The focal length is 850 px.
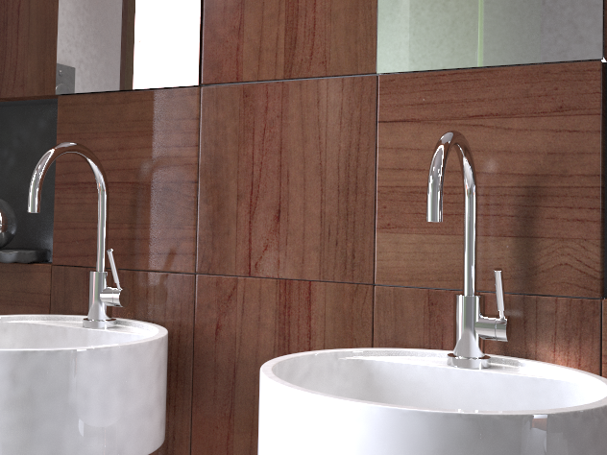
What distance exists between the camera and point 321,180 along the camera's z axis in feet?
4.37

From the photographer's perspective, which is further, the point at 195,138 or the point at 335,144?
the point at 195,138

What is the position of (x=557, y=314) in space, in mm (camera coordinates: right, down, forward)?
(340, 116, 1183)

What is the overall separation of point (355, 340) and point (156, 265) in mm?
381

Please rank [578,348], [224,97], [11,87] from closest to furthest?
[578,348]
[224,97]
[11,87]

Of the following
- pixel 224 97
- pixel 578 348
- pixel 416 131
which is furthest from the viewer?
pixel 224 97

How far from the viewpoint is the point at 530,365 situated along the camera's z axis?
1.17 m

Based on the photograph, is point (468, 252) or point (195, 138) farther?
point (195, 138)

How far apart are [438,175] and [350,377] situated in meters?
0.34

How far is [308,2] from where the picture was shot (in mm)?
1339

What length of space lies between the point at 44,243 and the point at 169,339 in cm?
43

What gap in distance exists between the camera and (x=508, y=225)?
1210mm

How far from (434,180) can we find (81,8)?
0.84m

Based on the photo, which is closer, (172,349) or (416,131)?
(416,131)

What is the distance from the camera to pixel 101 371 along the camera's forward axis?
3.80 feet

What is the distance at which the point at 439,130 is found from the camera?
1.25m

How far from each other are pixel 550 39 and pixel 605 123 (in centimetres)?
15

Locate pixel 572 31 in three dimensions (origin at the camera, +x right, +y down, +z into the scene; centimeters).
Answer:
(36, -27, 117)

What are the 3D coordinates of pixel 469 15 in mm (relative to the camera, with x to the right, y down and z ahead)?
(237, -304, 1228)

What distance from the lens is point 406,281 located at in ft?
4.17

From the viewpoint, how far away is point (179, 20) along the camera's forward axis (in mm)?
1438

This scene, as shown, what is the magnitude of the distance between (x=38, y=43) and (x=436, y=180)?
0.91 metres

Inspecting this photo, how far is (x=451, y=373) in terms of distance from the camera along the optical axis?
3.81ft
